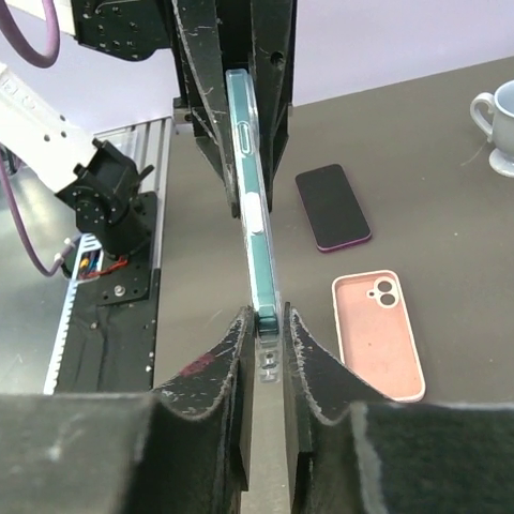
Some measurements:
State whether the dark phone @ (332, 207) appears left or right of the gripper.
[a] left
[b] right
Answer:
b
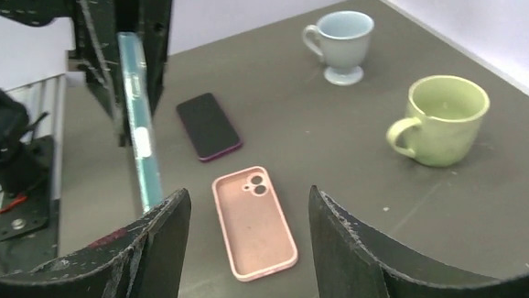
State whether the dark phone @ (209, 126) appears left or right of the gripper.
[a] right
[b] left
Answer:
b
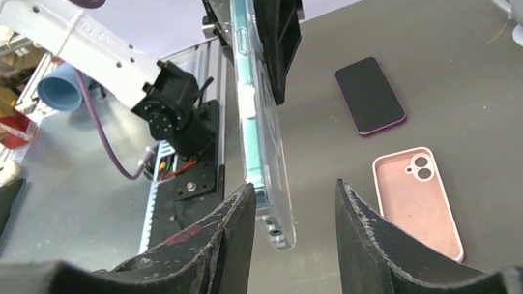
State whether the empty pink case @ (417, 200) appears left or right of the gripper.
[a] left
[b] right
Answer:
b
